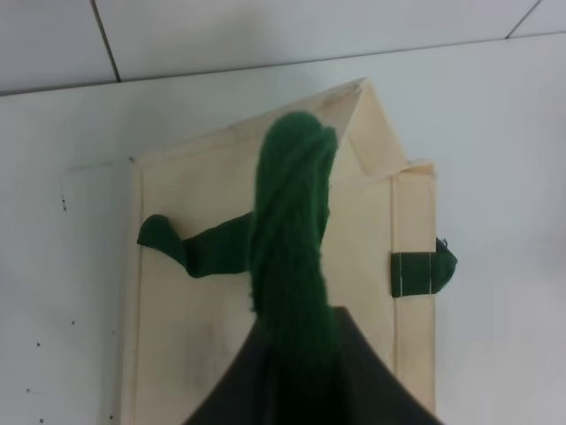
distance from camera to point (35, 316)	46 centimeters
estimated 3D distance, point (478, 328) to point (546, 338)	6 centimeters
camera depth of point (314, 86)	54 centimeters
